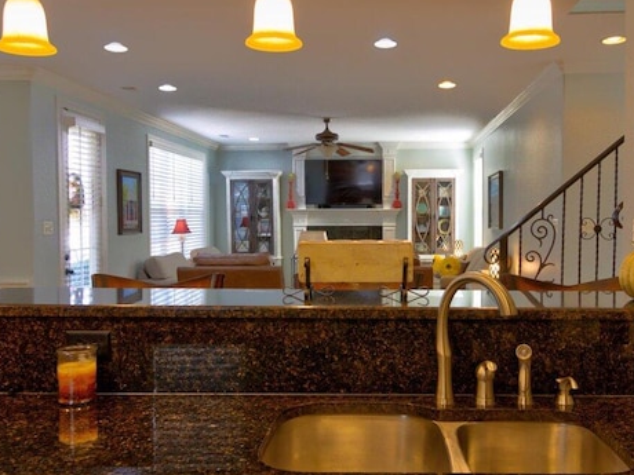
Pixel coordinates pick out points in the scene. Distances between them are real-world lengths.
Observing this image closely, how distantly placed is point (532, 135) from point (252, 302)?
4.71 m

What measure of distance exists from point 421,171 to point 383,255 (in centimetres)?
815

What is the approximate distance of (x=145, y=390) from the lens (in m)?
1.43

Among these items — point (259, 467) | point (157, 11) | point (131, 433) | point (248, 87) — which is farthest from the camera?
point (248, 87)

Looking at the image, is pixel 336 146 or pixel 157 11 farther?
pixel 336 146

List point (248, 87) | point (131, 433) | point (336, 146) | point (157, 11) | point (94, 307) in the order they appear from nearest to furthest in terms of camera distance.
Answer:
1. point (131, 433)
2. point (94, 307)
3. point (157, 11)
4. point (248, 87)
5. point (336, 146)

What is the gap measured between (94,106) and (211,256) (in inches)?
74.4

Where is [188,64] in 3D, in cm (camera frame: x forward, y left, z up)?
(471, 102, 138)

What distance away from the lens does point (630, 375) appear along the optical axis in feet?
4.25

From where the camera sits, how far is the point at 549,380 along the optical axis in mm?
1318

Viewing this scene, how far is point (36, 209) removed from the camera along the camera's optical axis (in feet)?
16.6

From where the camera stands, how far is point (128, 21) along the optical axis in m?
3.75

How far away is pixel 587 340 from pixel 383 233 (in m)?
8.23

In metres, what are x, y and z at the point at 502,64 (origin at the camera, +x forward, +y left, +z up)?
(4.49, -1.48, 1.38)

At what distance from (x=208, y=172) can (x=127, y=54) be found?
525 cm

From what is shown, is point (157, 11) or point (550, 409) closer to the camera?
point (550, 409)

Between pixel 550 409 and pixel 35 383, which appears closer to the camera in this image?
pixel 550 409

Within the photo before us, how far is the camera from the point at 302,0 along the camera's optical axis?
3303mm

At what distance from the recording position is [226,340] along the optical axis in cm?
141

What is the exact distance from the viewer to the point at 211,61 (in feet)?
15.2

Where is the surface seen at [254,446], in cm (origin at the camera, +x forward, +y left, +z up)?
(108, 12, -39)

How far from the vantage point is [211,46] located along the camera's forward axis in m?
4.21

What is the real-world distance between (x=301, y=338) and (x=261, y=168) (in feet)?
28.6
